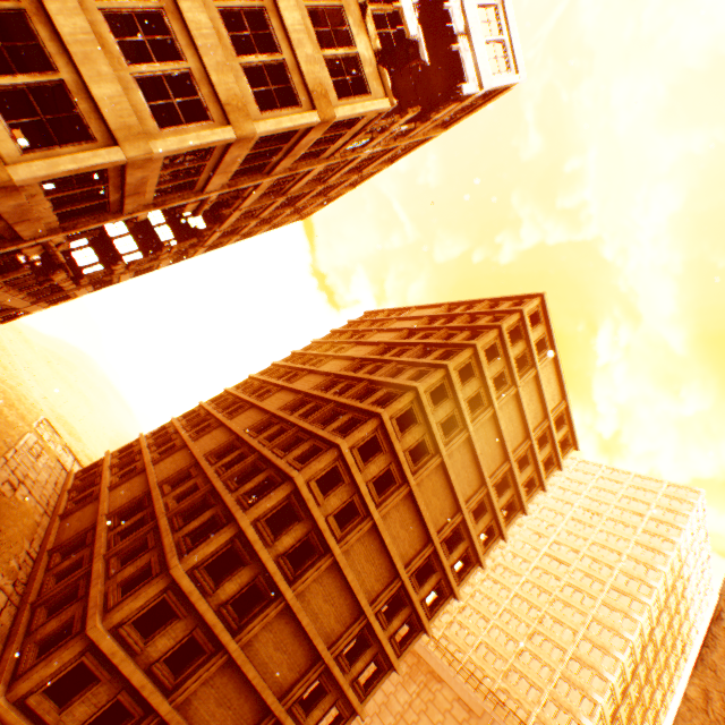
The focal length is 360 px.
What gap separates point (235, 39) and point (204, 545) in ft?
67.4

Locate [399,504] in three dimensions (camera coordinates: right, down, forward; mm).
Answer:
(2277, 8794, 22422)

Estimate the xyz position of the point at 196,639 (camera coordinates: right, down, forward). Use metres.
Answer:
(-7.43, 12.39, 16.22)

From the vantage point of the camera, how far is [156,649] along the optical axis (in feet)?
50.2

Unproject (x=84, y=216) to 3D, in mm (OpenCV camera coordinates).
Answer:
(-9410, -4925, 12266)

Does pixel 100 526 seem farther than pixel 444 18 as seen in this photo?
Yes

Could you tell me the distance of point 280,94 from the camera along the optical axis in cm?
1312

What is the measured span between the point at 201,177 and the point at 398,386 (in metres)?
15.8

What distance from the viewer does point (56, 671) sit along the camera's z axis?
529 inches

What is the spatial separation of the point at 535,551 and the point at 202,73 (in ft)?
246

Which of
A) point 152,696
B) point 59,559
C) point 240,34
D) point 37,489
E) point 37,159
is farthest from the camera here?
point 37,489

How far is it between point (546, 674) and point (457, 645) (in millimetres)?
12033

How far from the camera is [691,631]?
6188 cm

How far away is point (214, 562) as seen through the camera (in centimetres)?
2264

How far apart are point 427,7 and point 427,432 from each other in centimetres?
2180

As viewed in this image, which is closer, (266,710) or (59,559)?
(266,710)

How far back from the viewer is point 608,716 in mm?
44344

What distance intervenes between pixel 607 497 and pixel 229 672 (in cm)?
7224

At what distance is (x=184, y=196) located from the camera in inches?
556

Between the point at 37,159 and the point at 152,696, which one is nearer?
the point at 37,159

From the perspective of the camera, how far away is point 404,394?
883 inches

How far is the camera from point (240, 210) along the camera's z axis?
2033cm

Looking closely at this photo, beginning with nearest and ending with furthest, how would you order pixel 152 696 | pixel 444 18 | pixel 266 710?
1. pixel 152 696
2. pixel 444 18
3. pixel 266 710
